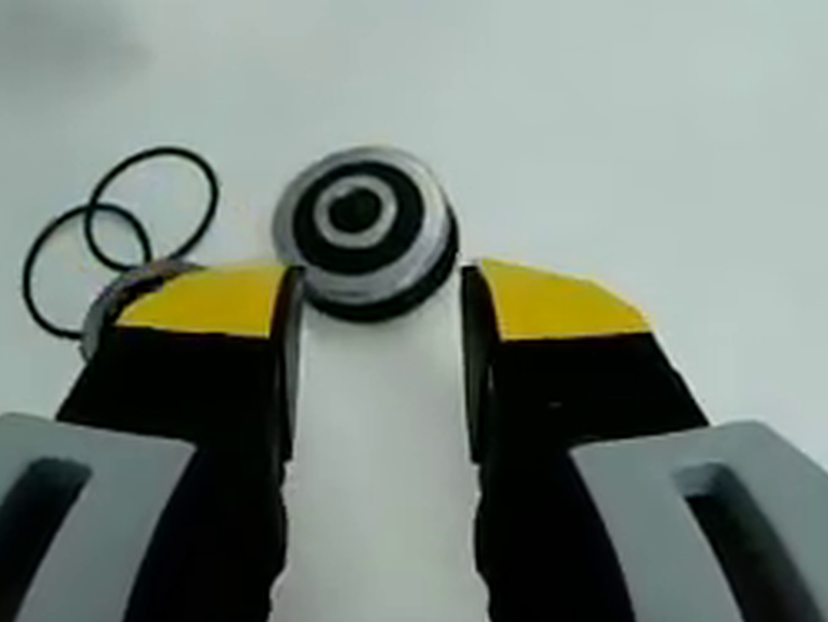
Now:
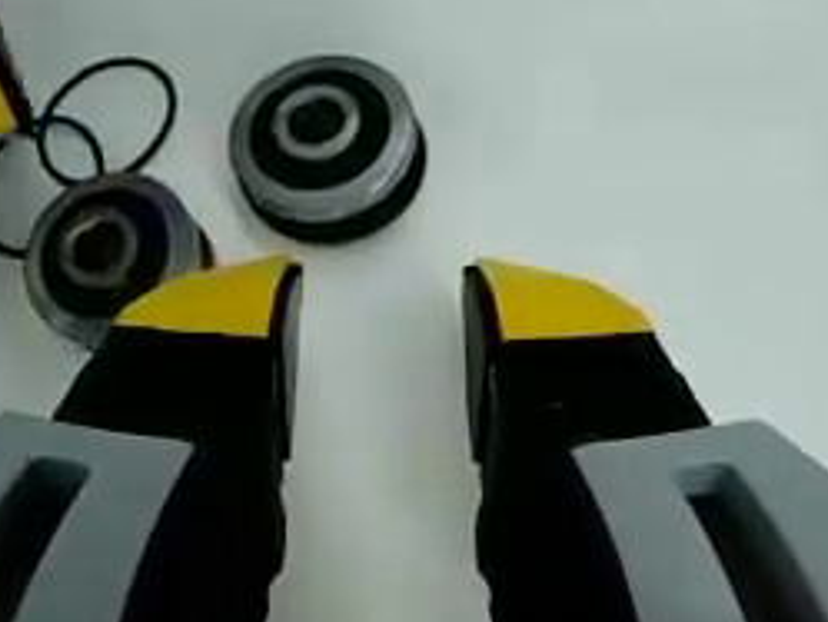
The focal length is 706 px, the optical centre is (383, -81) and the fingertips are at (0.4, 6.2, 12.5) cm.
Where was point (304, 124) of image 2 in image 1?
[343, 214]
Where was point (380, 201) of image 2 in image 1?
[417, 282]
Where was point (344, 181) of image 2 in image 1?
[382, 266]
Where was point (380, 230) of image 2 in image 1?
[416, 308]
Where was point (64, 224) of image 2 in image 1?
[120, 309]
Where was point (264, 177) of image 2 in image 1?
[307, 264]
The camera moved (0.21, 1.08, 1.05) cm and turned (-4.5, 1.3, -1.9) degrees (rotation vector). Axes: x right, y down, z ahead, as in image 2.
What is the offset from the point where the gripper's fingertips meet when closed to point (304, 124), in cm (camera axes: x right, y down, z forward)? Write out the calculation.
Same point in image 1: (343, 214)
Lens distortion: too large to triangulate
Estimated depth ≈ 14.8 cm
Right of the camera = (x - centre x) × depth / focal length = (304 - 383) × 14.8 / 706 = -1.7 cm
Down from the camera = (y - centre y) × depth / focal length = (124 - (-81)) × 14.8 / 706 = 4.3 cm
From the fingertips = (right, down, depth) - fingertips = (-1.7, 4.3, 14.8) - (0.4, 6.2, 12.5) = (-2.1, -1.9, 2.3) cm
Would closing now pinch that exact spot? no
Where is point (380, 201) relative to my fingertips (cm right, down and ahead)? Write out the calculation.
Same point in image 1: (417, 282)
Lens distortion: too large to triangulate
Estimated depth ≈ 13.7 cm
Right of the camera ≈ -0.1 cm
Down from the camera ≈ 5.8 cm
From the fingertips = (right, down, depth) - fingertips = (-0.1, 5.8, 13.7) - (0.4, 6.2, 12.5) = (-0.5, -0.4, 1.2) cm
Would closing now pinch that exact spot? maybe
